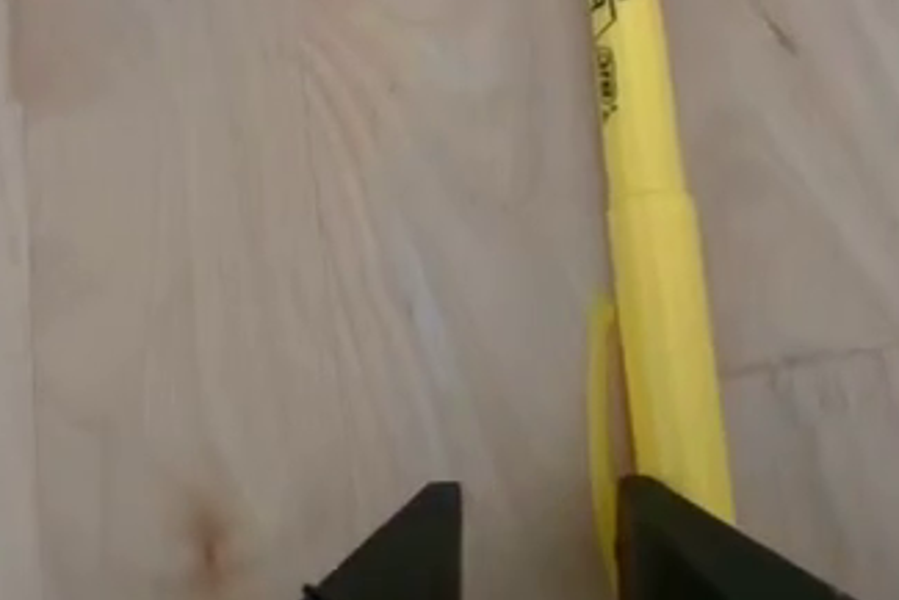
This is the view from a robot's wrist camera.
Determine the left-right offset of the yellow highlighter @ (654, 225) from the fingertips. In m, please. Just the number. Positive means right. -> +0.015
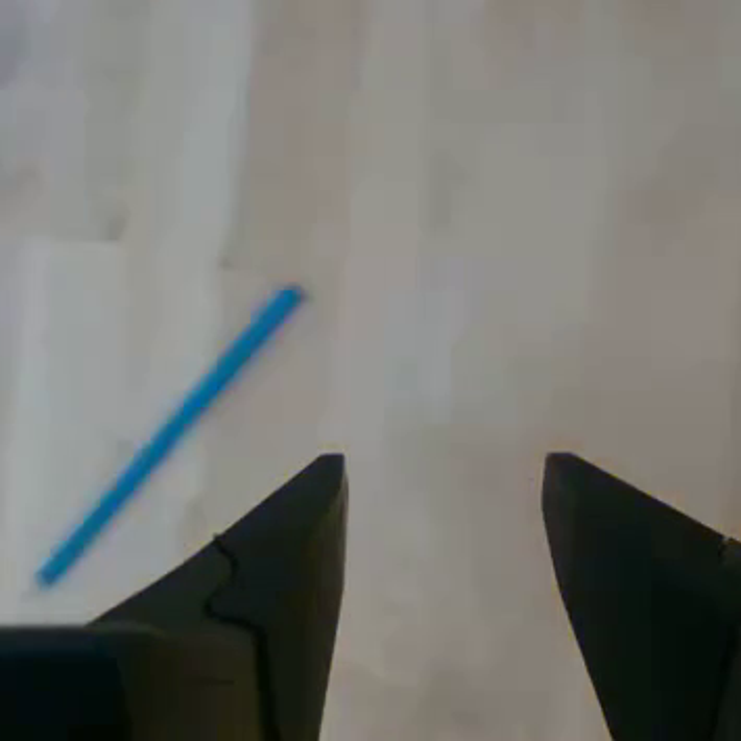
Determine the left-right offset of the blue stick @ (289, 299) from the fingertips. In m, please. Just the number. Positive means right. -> -0.049
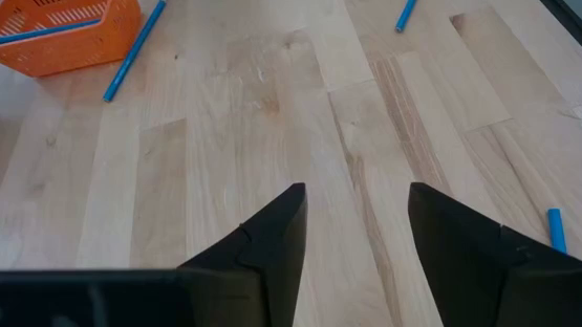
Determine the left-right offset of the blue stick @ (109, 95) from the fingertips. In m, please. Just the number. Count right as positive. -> -0.248
